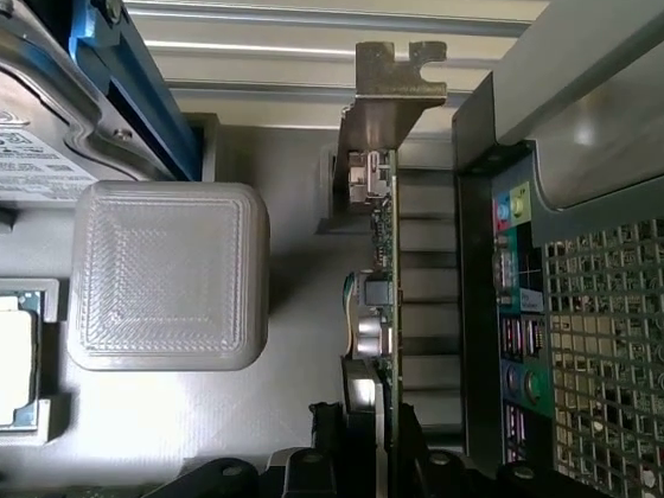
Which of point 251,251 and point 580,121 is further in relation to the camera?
point 580,121

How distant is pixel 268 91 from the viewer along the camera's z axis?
22.5 centimetres

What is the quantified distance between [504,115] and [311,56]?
0.11 m

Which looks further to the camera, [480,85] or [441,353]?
[441,353]

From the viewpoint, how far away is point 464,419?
0.685 feet

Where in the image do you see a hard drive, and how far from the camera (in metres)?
(19, 132), 0.109 metres

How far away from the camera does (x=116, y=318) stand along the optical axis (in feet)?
0.22

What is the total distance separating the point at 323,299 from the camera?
212 millimetres

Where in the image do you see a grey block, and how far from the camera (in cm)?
[167, 273], 6.8 cm

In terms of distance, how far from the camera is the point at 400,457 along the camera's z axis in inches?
4.53

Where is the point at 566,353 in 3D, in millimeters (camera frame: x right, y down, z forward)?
(77, 35, 154)

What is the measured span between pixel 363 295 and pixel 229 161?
0.10 metres

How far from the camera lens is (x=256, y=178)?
0.22 m

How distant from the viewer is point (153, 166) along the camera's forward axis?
5.81 inches

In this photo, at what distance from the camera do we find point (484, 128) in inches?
7.27

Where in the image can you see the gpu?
(384,251)

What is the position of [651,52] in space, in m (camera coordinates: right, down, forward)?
(0.075, -0.046, 0.108)

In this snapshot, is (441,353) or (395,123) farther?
(441,353)

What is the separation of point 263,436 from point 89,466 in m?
0.07

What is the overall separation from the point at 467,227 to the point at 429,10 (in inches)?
4.58
